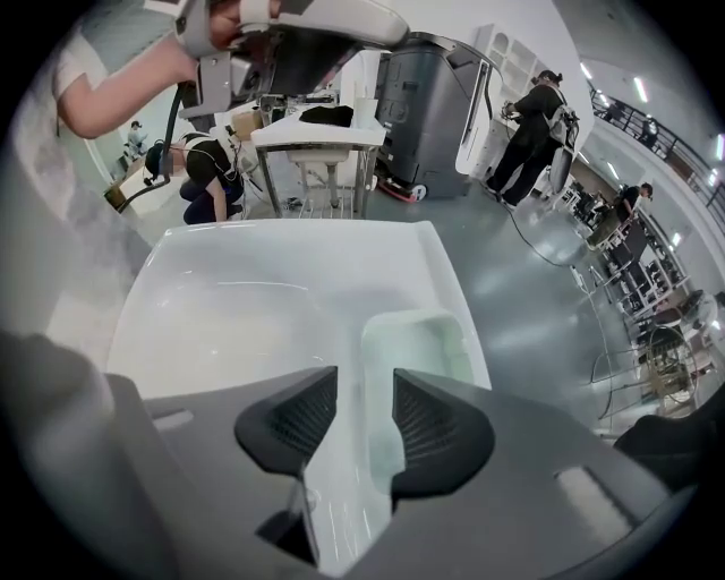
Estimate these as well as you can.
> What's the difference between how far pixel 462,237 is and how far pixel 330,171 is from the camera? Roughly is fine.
8 inches
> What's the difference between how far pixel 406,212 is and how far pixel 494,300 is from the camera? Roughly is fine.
10 inches
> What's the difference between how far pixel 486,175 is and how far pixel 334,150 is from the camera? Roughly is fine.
47 inches
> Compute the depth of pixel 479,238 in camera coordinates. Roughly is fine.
40 inches
